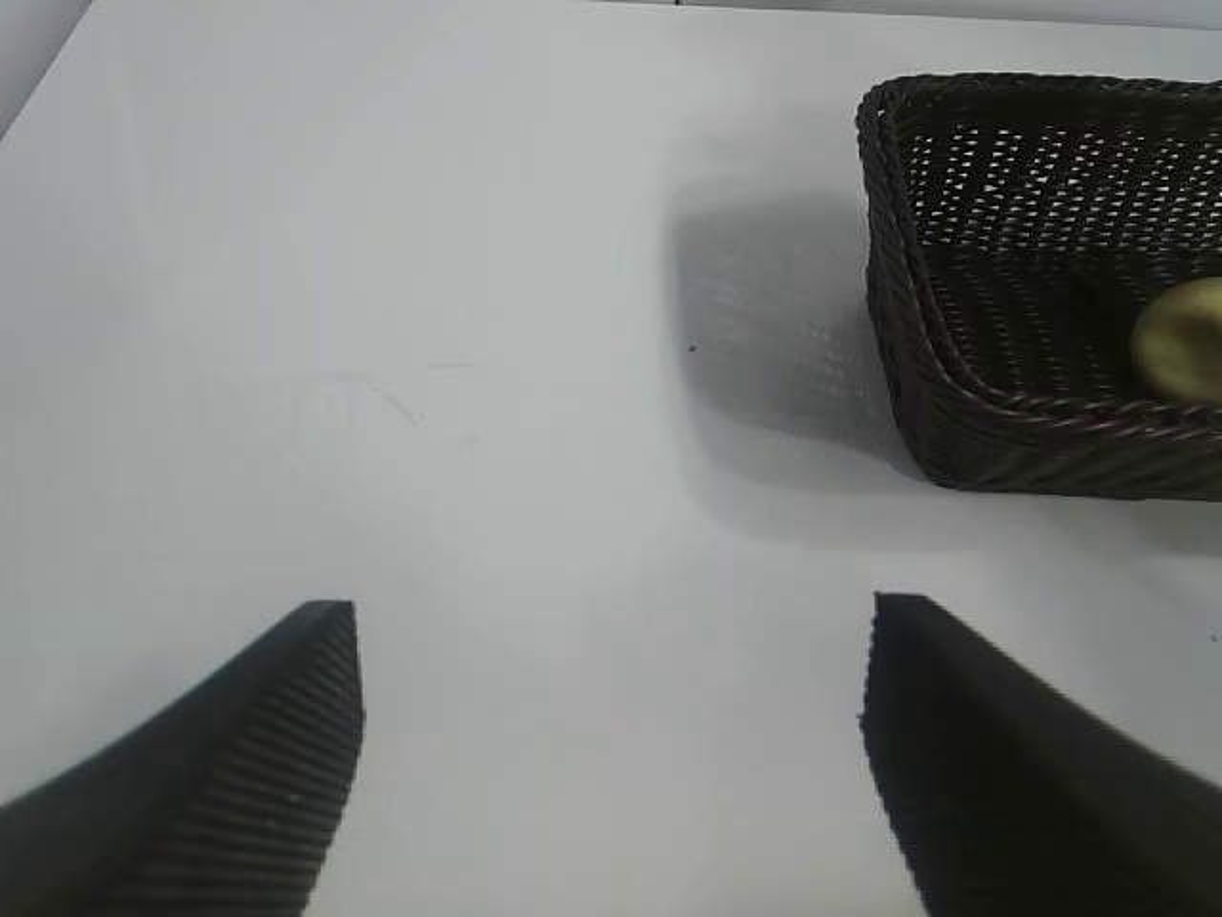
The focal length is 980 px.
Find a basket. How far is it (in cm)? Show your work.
Location: (1041, 205)
Opposite edges: (1039, 77), (1039, 491)
Size in pixels = 491 - 77 = 414 px
Actual size ≈ 18.5 cm
Distance from the camera = focal length × actual size / size in pixels = 980 × 18.5 / 414 = 43.8 cm
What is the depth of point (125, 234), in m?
0.498
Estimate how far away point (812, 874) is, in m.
0.330
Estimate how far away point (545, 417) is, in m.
0.442
